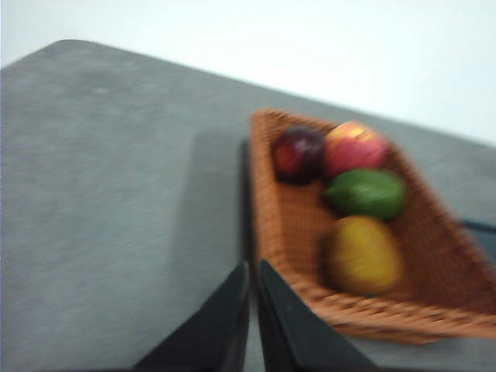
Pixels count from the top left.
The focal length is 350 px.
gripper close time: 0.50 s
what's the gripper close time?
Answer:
0.50 s
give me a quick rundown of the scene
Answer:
An orange-brown tray holding several fruit-like items in dark red, red, green and yellow sits on the right of a grey tabletop. The left side of the table is clear, and dark gripper tips show at the bottom edge.
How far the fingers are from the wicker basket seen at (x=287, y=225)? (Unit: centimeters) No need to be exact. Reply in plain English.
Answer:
Around 23 centimetres, I'd say.
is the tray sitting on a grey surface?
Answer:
Yes, it is.
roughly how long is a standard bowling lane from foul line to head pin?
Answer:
It's about 18.3 m, or 60 feet.
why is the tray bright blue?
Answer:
The tray isn't blue, it's an orange-brown colour.
